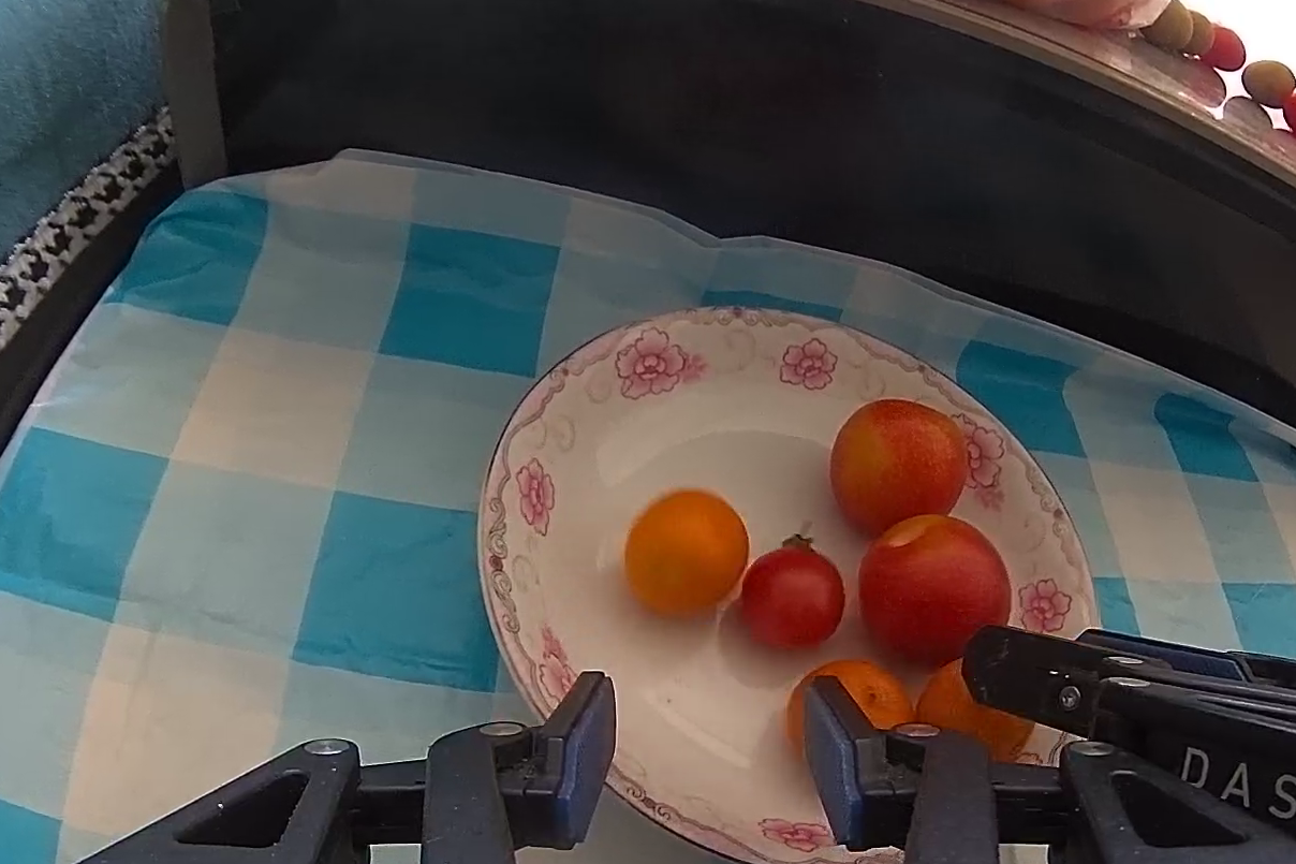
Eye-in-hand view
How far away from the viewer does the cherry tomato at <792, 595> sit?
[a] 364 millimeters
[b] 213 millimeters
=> b
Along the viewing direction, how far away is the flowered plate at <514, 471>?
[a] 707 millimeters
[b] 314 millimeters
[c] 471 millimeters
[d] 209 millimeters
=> d
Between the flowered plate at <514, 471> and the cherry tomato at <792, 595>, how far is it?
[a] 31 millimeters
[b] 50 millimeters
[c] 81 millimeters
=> c
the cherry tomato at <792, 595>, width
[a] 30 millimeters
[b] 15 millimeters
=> a
